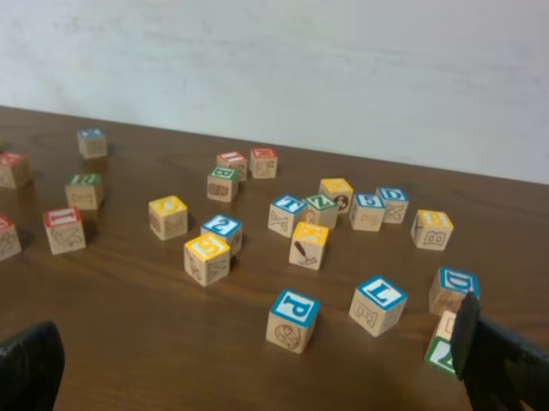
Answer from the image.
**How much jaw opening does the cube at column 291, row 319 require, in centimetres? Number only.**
3.3

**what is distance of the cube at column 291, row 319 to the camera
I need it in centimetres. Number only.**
27.9

